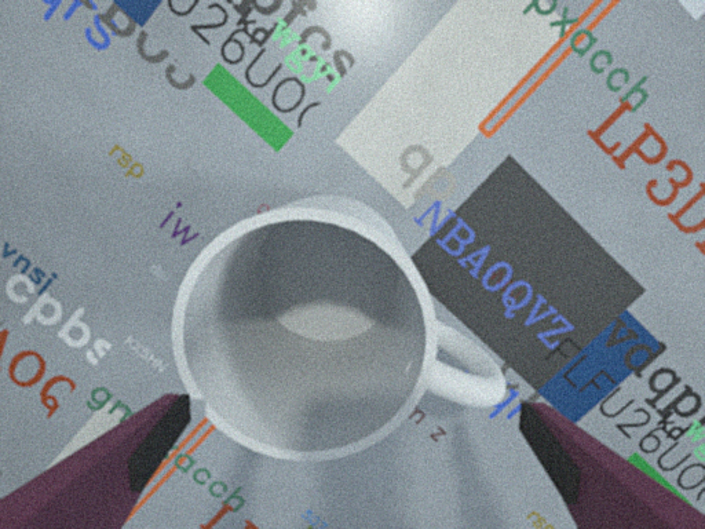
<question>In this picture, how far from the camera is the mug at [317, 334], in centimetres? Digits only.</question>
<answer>21.3</answer>
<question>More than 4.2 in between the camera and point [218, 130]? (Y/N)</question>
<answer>Y</answer>
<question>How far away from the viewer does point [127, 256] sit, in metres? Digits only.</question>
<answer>0.212</answer>
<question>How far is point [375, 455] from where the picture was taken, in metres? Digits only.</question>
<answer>0.229</answer>
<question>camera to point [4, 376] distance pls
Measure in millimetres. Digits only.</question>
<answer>225</answer>
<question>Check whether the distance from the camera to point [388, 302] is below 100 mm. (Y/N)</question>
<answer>N</answer>
